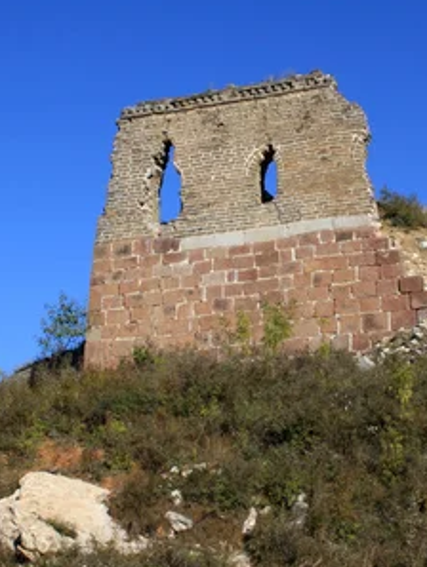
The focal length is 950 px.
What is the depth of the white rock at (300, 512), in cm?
975.0
